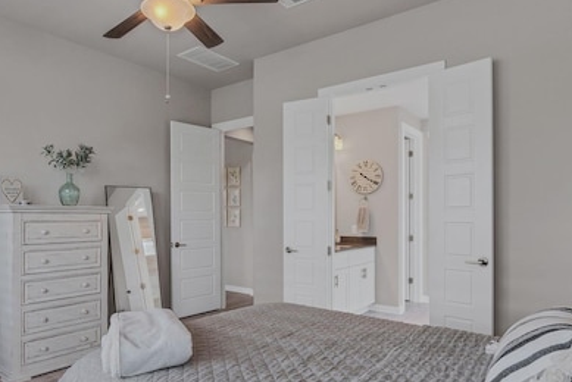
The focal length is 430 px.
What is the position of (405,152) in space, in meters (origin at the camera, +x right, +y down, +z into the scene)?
(1.60, -0.51, 6.29)

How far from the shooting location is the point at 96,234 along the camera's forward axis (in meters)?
3.54

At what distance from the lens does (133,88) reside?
182 inches

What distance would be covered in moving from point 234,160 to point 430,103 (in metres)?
4.26

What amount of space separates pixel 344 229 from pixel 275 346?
15.1ft

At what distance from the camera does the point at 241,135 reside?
6.83 metres

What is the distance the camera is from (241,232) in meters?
7.25

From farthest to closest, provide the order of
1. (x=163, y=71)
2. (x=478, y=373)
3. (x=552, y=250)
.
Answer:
(x=163, y=71)
(x=552, y=250)
(x=478, y=373)

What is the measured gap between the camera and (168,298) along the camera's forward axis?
4.77 m

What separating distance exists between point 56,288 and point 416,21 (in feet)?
12.0

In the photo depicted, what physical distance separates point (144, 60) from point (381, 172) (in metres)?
3.35

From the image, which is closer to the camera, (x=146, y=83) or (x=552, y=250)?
(x=552, y=250)

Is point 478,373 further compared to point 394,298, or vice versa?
point 394,298

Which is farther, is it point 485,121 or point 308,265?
point 308,265

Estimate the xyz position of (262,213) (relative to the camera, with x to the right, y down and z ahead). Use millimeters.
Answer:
(-269, 253, 4576)

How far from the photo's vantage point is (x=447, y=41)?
3.68 metres

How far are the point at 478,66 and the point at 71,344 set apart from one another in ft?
12.5

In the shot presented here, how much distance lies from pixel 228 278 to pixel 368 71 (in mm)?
4446

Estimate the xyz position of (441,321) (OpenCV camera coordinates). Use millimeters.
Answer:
(1168, 1002, 3351)

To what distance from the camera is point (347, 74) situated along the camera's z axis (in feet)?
13.6

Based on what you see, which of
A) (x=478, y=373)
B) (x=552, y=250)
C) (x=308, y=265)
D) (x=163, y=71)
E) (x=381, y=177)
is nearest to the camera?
(x=478, y=373)

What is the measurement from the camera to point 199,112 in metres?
5.47

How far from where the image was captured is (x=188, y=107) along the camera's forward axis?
5.34m
